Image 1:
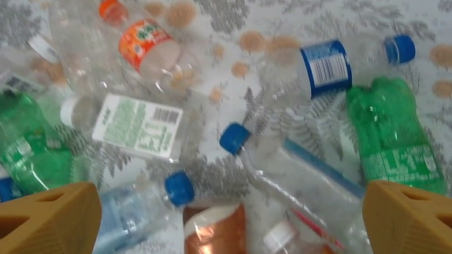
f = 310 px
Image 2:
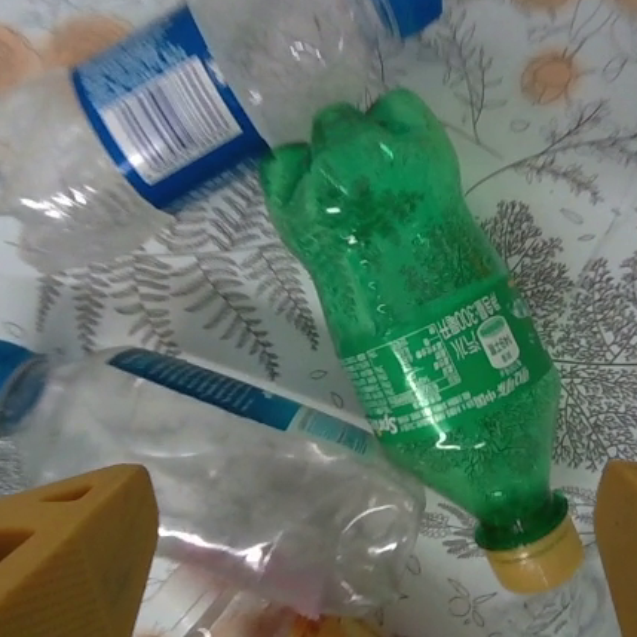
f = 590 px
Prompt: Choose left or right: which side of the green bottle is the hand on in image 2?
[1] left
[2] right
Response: [1]

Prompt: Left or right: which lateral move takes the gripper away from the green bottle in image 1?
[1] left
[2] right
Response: [1]

